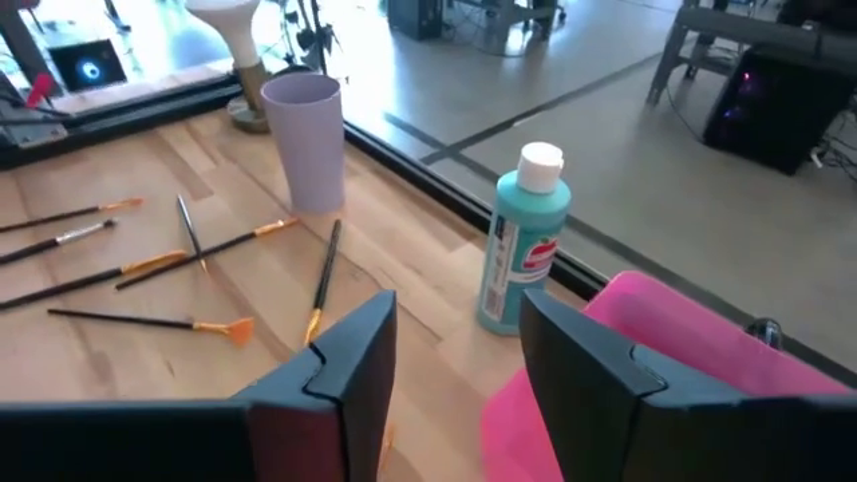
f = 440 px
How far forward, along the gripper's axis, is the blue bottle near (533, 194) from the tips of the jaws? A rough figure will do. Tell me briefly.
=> 7 inches more.
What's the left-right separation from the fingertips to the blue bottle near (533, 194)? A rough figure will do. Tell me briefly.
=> Roughly 2 inches to the right.
